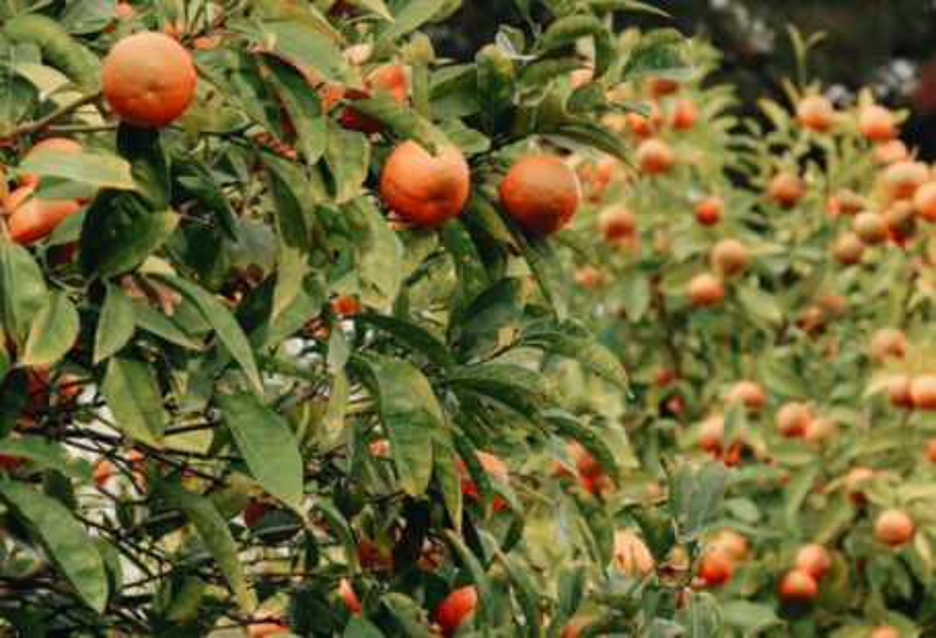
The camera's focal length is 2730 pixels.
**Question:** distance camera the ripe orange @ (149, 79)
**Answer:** 1.76 metres

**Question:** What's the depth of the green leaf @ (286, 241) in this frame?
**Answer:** 1.85 metres

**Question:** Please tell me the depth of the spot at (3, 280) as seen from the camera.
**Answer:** 1.73 metres

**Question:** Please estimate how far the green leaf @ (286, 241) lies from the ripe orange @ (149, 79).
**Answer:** 0.16 metres

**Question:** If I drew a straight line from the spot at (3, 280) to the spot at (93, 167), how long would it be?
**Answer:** 0.09 metres

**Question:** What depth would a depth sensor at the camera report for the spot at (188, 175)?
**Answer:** 1.90 metres

